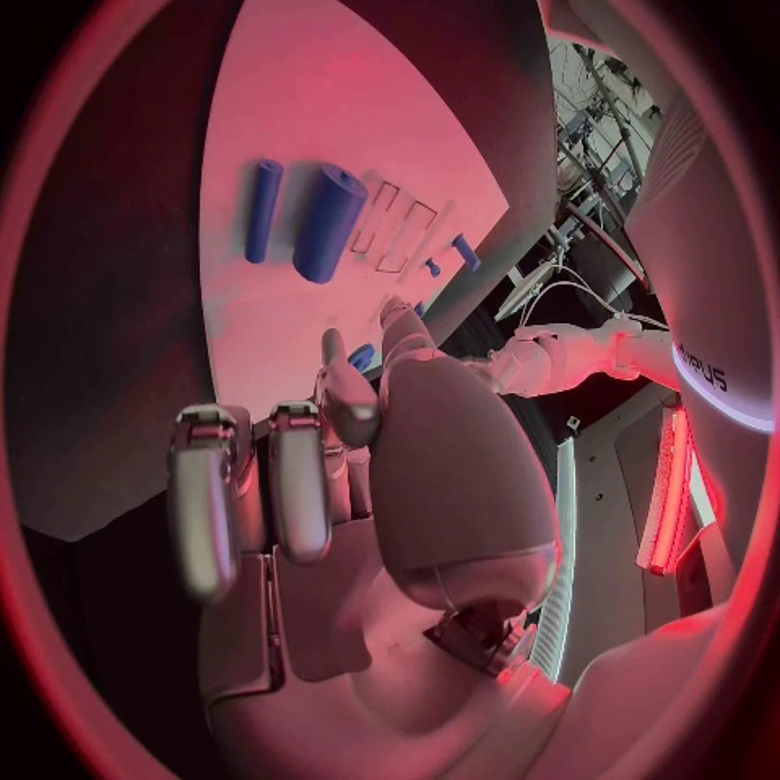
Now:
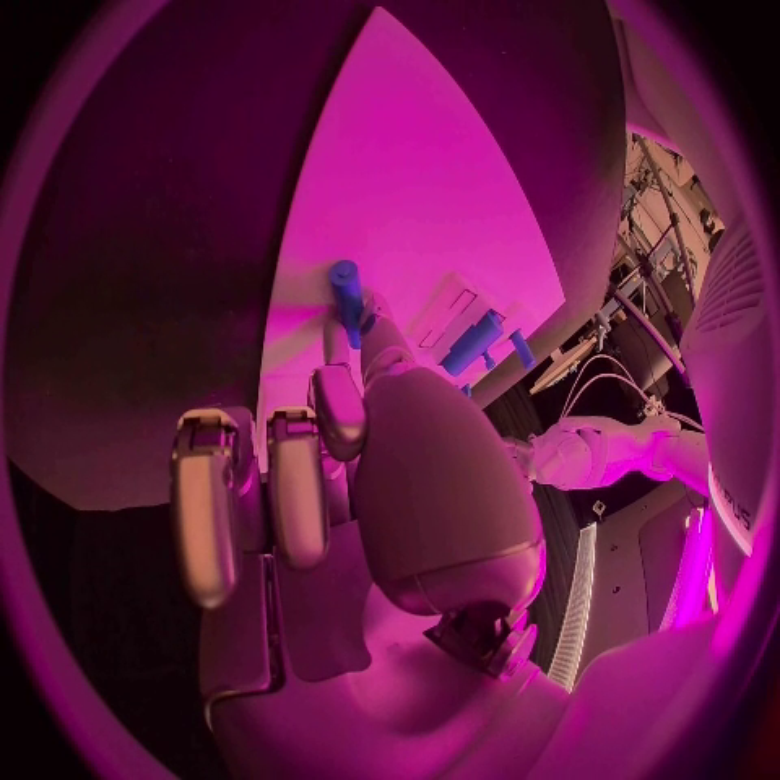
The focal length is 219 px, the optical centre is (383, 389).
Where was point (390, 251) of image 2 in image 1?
[304, 157]
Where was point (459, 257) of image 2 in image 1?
[376, 156]
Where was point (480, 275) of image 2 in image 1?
[404, 174]
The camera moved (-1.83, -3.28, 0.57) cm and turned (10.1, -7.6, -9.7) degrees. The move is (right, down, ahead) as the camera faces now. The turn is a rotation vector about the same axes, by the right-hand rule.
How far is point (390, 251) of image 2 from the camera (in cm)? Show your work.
Match in image 1: (304, 157)
Lens distortion: too large to triangulate
Depth by eye: about 10.9 cm
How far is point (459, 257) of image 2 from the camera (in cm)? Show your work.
Match in image 1: (376, 156)
Lens distortion: too large to triangulate
Depth by eye: about 13.1 cm
